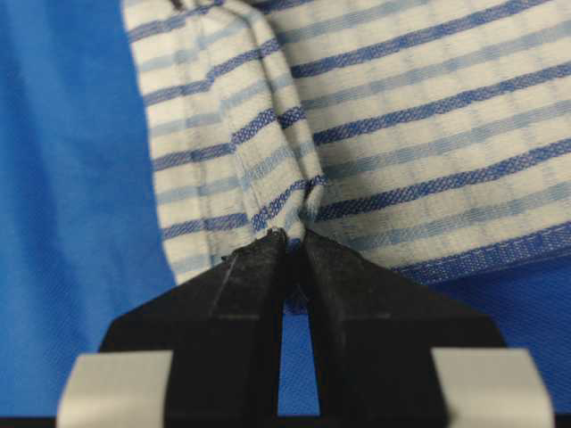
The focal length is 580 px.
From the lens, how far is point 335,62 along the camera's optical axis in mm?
208

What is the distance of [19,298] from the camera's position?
230mm

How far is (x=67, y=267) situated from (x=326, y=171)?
0.110 metres

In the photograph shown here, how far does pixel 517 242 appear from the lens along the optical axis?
0.193 metres

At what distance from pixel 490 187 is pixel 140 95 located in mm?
138

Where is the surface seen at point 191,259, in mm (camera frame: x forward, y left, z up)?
(199, 31, -13)

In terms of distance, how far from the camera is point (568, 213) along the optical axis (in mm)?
192

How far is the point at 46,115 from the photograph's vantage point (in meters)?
0.240

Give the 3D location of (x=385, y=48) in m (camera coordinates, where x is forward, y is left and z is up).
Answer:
(0.207, -0.037, 0.062)

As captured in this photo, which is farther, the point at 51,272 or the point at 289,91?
the point at 51,272

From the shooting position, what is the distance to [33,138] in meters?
0.240

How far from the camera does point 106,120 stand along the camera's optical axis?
235mm

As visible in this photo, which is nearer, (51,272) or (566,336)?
(566,336)

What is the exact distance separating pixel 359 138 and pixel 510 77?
56 millimetres

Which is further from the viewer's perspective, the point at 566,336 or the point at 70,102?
the point at 70,102

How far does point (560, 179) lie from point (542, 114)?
0.076 feet

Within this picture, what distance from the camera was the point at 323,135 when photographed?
0.668 ft

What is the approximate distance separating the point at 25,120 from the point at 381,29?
0.149 m

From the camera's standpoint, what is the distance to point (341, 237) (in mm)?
197

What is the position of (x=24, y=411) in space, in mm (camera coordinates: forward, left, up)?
(221, 98, -72)

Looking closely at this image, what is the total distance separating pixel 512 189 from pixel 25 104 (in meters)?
0.195
